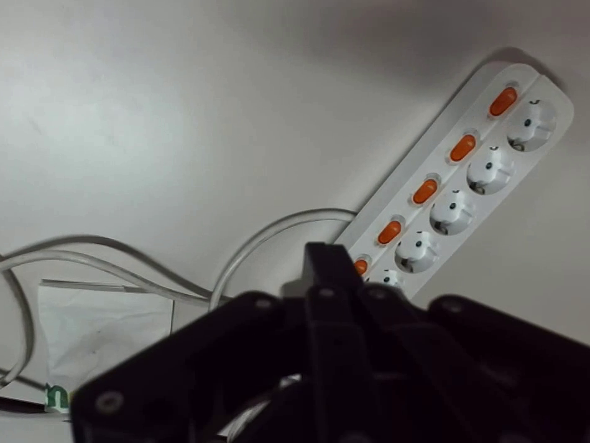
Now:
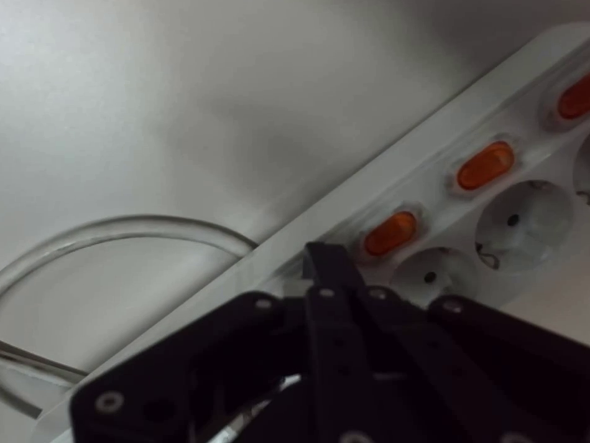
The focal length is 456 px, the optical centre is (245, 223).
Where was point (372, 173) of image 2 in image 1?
[408, 162]
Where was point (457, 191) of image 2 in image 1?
[453, 163]
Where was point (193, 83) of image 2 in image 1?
[307, 143]
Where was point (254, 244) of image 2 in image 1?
[355, 213]
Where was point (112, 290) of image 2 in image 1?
[285, 256]
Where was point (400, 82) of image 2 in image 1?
[411, 112]
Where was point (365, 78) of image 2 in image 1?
[393, 115]
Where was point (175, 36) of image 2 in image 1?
[294, 125]
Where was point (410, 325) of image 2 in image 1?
on the gripper
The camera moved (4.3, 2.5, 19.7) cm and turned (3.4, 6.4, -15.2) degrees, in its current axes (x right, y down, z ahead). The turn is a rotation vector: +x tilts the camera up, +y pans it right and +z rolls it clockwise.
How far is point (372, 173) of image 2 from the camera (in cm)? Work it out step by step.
Same point in image 1: (408, 162)
Lens distortion: small
Corrected for the turn = (408, 162) rotated by (-3.4, -6.4, 15.2) degrees = (359, 227)
Parallax in y = 227 - 173 = 54 px
Pixels from centre = 227 - 223 = 4 px
Depth = (focal length * move down - pixels from centre * move ahead) / parallax = (456 * 2.5 - 4 * 19.7) / 54 = (1140 - 78.8) / 54 = 1061.2 / 54 = 19.7 cm
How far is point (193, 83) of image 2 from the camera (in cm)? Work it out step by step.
Same point in image 1: (307, 143)
Lens distortion: small
Corrected for the turn = (307, 143) rotated by (-3.4, -6.4, 15.2) degrees = (271, 183)
Parallax in y = 183 - 83 = 100 px
Pixels from centre = 183 - 223 = -40 px
Depth = (focal length * move down - pixels from centre * move ahead) / parallax = (456 * 2.5 - (-40) * 19.7) / 100 = (1140 - (-788)) / 100 = 1928 / 100 = 19.3 cm
